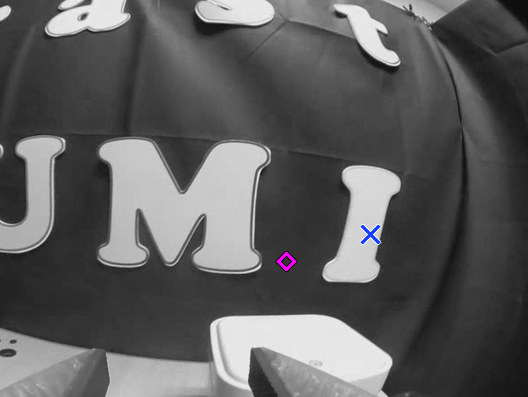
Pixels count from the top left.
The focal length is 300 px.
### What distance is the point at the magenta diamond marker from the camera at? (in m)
0.612m

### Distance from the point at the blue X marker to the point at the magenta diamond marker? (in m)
0.213m

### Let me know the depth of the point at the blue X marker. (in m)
0.640m

